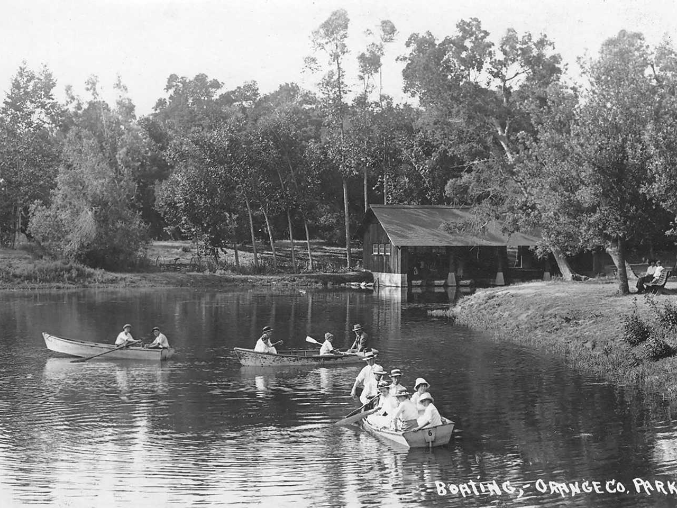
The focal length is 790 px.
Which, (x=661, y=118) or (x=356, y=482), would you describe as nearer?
(x=356, y=482)

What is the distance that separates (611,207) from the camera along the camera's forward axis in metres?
35.4

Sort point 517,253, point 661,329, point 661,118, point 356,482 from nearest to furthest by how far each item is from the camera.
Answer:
point 356,482
point 661,329
point 661,118
point 517,253

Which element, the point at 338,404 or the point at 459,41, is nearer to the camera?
the point at 338,404

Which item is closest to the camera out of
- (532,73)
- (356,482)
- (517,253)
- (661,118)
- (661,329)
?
(356,482)

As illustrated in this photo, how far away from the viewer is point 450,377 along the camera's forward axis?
2583 cm

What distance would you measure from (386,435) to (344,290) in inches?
1775

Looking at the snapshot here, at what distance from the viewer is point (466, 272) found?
65134mm

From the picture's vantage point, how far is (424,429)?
1727cm

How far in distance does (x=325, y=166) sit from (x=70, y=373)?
163 ft

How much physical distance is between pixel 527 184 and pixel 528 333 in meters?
13.4

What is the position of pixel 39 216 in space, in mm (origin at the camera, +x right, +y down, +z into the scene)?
(-24566, -3106, 64016)

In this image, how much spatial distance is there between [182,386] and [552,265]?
47057 millimetres

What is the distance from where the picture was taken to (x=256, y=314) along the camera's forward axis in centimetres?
4503

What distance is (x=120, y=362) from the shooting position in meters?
29.4

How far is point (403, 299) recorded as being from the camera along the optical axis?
54054 millimetres

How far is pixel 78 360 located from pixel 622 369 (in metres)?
19.4

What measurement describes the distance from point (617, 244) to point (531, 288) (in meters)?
7.75

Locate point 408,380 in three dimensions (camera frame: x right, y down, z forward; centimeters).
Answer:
(224, 404, 2525)

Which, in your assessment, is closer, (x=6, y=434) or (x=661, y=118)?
(x=6, y=434)

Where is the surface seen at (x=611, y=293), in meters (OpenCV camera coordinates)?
(12.93, 1.89, 37.59)

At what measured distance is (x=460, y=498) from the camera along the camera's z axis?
46.5 ft

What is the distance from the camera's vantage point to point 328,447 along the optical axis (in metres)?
17.5
